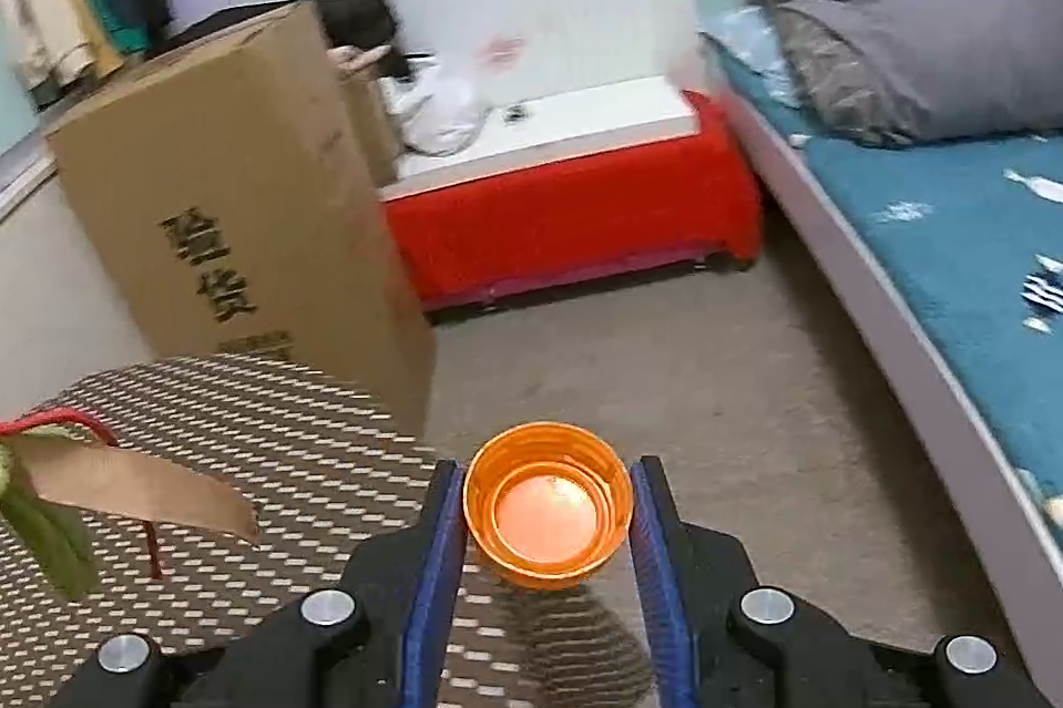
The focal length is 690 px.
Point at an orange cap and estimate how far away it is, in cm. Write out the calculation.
Position in the image: (547, 492)
Edges: (506, 431), (592, 574)
Apparent size = √((592 − 506)² + (574 − 431)²) = 167 px
Real size ≈ 3.0 cm
Distance from the camera = focal length × real size ÷ apparent size = 690 × 3.0 ÷ 167 = 12.4 cm
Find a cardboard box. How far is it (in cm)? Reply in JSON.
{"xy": [214, 176], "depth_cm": 97.1}
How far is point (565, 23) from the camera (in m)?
1.549
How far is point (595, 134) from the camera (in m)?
1.403
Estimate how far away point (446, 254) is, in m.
1.476
